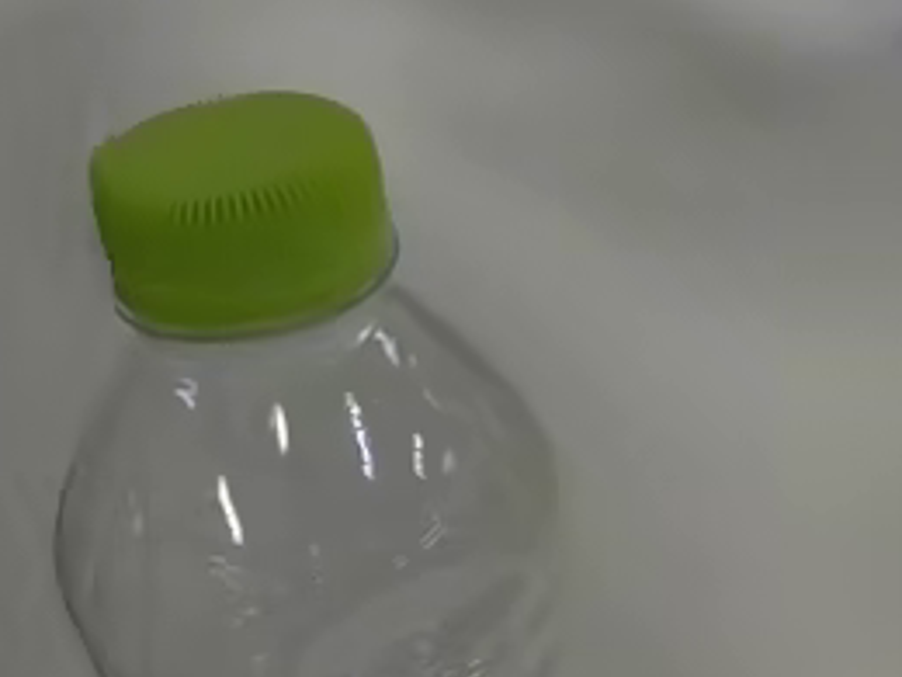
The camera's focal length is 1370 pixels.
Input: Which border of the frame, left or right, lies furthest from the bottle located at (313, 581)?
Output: right
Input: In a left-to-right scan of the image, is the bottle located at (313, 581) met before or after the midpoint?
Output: before
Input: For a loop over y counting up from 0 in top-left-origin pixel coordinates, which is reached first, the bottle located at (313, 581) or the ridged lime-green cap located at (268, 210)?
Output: the ridged lime-green cap
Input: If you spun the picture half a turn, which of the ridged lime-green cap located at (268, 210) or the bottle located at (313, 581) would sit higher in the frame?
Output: the bottle
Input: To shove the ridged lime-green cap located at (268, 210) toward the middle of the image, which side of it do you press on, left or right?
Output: left
